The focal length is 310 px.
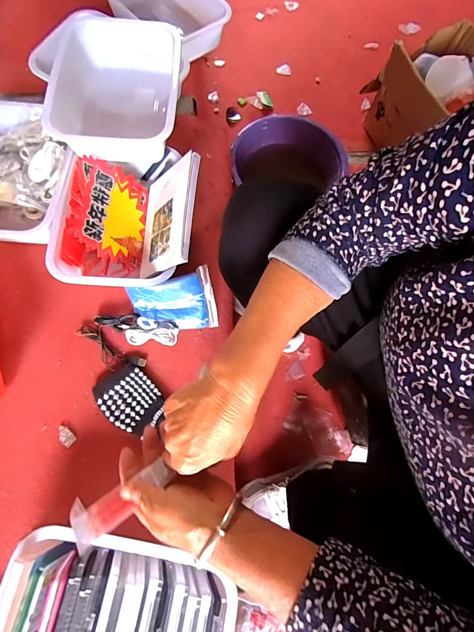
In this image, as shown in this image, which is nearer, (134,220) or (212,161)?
(134,220)

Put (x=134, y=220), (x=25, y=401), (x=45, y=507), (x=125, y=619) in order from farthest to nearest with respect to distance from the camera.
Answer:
1. (x=134, y=220)
2. (x=25, y=401)
3. (x=45, y=507)
4. (x=125, y=619)

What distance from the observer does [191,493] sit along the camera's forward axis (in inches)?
11.01

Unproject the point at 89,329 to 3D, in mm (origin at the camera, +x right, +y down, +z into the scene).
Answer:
(-262, 24, 546)

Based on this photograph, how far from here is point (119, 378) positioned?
520mm

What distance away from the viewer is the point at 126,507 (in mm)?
297

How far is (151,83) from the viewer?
0.63 m

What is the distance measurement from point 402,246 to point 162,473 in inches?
12.34

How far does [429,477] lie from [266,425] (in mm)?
465

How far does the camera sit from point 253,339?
26.9 cm

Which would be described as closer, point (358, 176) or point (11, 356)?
point (358, 176)

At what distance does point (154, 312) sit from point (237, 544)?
0.38 metres

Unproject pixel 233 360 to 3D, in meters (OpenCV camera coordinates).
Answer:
(-0.003, 0.039, 0.267)

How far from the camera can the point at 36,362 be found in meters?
0.53

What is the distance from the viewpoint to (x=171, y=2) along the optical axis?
0.79 metres

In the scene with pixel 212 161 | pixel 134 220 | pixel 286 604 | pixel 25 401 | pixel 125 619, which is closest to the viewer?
pixel 286 604

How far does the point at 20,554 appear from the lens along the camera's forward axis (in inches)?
15.04

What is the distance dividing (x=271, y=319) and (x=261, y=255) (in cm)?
12.6

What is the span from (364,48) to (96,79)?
91.3cm

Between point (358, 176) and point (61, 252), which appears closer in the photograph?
point (358, 176)

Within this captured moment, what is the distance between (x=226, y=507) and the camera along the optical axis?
272 mm

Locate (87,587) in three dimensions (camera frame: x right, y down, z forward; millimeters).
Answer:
(-189, 344, 389)

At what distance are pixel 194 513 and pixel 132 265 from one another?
16.95 inches
